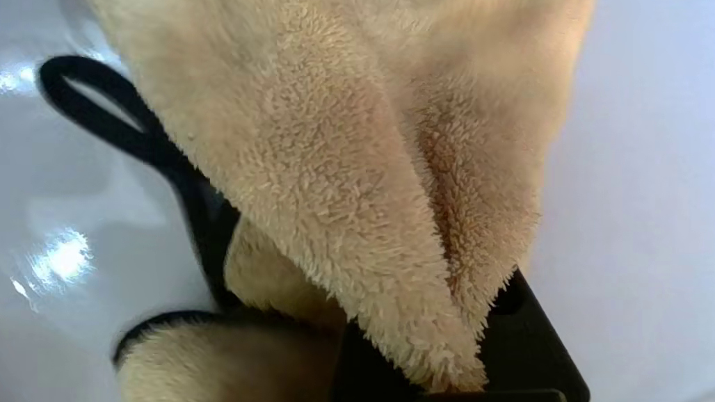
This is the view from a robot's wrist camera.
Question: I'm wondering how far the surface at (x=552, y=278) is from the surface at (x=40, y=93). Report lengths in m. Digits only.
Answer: 0.200

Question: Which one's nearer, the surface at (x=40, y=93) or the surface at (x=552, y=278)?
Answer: surface at (x=40, y=93)

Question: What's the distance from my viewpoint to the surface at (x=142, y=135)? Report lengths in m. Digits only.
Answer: 0.132

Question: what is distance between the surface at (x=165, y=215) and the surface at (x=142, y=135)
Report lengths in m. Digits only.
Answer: 0.026

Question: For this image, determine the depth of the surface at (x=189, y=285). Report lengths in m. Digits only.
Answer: 0.152

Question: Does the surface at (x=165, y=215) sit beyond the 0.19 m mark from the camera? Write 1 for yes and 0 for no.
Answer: 0

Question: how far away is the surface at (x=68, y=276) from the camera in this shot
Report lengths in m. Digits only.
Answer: 0.153

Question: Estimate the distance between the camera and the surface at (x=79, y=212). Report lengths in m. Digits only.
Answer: 0.147

